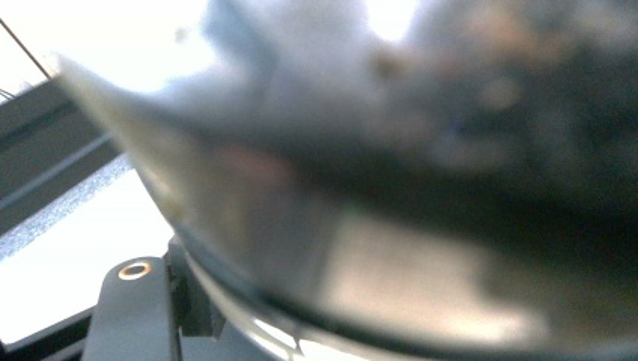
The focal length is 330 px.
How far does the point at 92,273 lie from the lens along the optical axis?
1.129 ft
